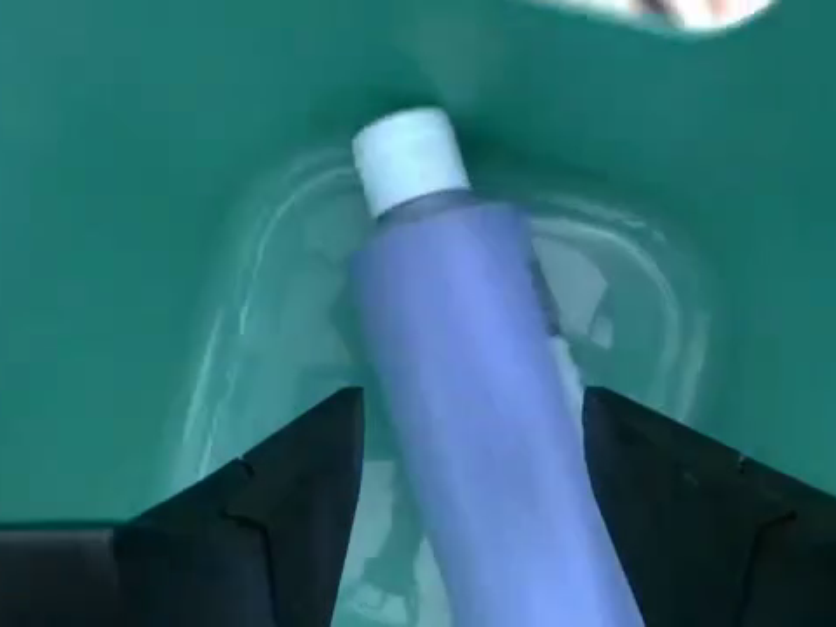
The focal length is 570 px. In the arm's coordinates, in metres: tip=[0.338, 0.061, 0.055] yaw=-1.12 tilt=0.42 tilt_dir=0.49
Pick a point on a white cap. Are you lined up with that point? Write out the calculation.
White cap: at (406, 147)
Going straight down, the gripper lands at: (469, 406)
Gap right in the picture ≈ -0.015 m
Gap up in the picture ≈ 0.065 m
Picture right, in the arm's axes = (cos(yaw), sin(yaw)) = (cos(-1.12), sin(-1.12)) = (0.436, -0.900)
Picture up, in the arm's axes = (-sin(yaw), cos(yaw)) = (0.900, 0.436)
Move = gap right × picture right + gap up × picture up = -0.015 × (0.436, -0.900) + 0.065 × (0.900, 0.436) = (0.052, 0.042) m
Goal = tip + move = (0.338, 0.061) + (0.052, 0.042) = (0.390, 0.103) m
Distance to move = √(0.052² + 0.042²) = 0.067 m
Lined up (within 0.02 m)? 0.067 ≥ 0.02, so no
